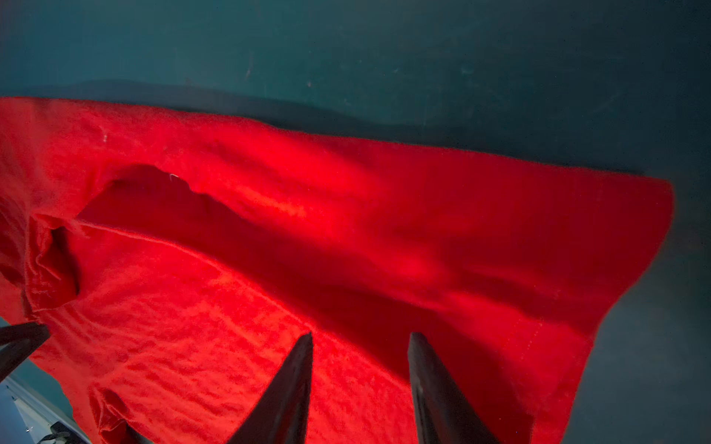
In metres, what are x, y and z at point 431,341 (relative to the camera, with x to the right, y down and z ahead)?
(0.035, 0.051, 0.117)

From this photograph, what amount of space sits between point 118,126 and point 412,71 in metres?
0.166

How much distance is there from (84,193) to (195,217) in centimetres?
10.7

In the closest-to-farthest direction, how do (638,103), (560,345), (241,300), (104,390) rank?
(638,103)
(560,345)
(241,300)
(104,390)

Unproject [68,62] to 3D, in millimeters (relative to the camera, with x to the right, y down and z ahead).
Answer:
(-187, -97, 159)

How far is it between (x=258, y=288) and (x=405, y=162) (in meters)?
0.098

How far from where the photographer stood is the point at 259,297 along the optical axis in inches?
6.09

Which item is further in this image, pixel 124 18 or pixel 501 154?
pixel 124 18

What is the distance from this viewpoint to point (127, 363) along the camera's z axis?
248mm

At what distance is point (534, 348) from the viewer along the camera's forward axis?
101 millimetres

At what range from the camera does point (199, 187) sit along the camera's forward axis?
0.141 m

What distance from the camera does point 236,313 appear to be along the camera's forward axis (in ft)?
0.546

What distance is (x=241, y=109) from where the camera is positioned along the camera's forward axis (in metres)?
0.122

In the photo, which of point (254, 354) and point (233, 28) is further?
point (254, 354)

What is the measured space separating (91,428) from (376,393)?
47.3cm

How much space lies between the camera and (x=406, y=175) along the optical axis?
99 mm

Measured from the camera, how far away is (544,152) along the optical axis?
84mm

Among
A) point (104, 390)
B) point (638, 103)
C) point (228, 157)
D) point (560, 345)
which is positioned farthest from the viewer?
point (104, 390)

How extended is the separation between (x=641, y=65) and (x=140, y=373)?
0.380m

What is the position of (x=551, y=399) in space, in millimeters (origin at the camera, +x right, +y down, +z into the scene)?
(82, 69, 106)

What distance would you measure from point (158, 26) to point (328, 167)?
0.385 feet

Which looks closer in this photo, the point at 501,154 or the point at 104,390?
the point at 501,154

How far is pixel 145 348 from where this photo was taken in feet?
0.741
